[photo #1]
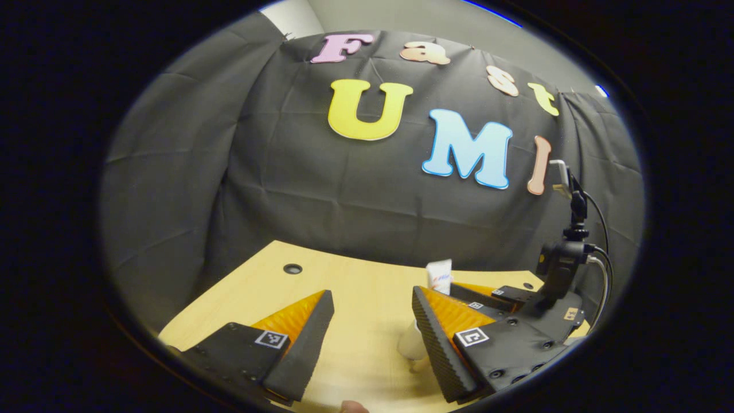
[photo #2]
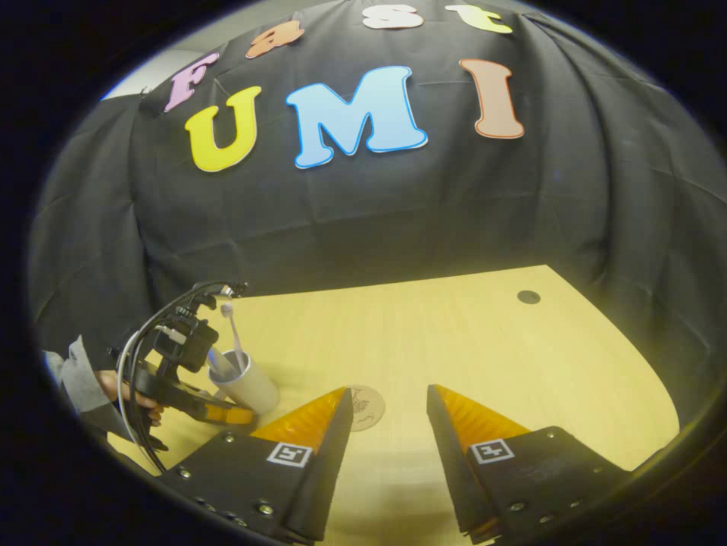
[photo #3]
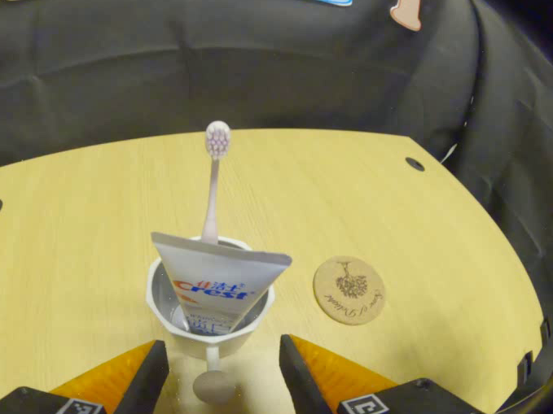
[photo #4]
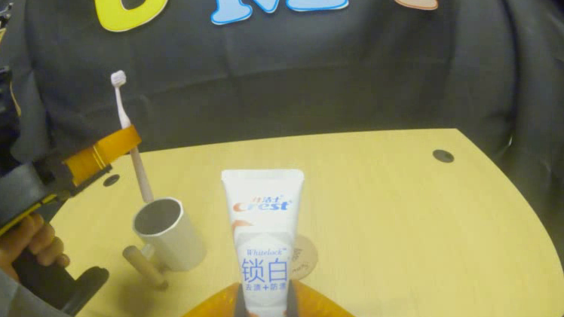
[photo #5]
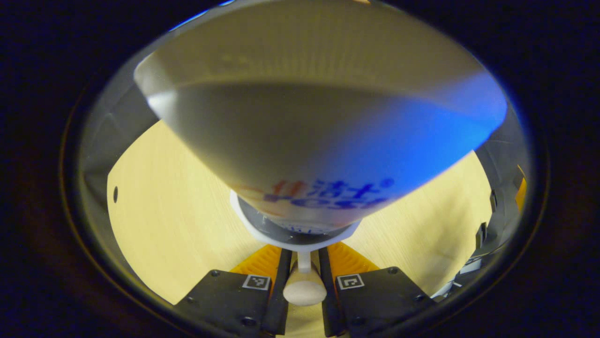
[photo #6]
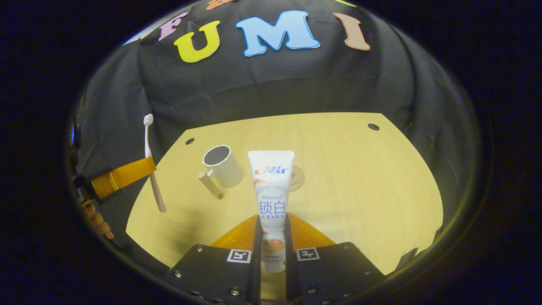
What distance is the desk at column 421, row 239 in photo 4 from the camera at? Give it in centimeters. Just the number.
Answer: 29
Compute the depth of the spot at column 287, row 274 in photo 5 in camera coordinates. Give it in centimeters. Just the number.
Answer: 7
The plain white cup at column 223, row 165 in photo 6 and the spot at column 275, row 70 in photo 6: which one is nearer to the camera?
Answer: plain white cup at column 223, row 165 in photo 6
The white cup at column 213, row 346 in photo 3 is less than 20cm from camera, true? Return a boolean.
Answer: true
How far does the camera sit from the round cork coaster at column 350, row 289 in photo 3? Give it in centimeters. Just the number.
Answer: 27
